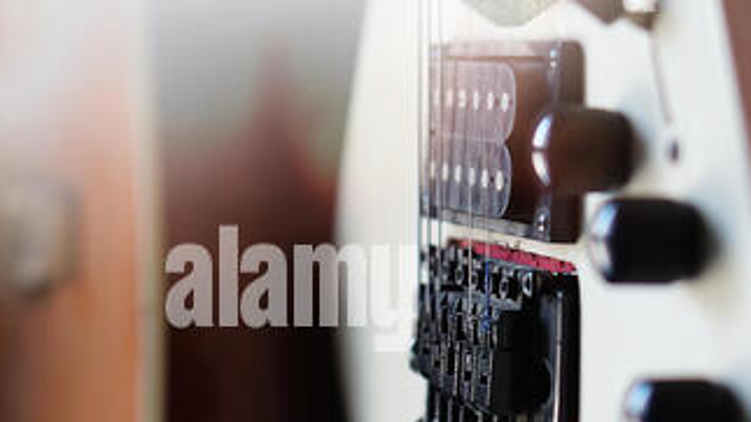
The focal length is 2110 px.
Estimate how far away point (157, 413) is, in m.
0.620
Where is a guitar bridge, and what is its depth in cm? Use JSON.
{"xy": [481, 392], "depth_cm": 48.1}
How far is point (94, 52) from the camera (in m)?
0.594
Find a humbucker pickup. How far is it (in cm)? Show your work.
Pixel: (497, 136)
Edges: (500, 43), (500, 231)
Size in the image = 231 - 43 = 188 px
True size: about 4.3 cm
Distance = focal length * true size / size in the image = 2110 * 4.3 / 188 = 48.3 cm
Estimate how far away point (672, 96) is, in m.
0.430
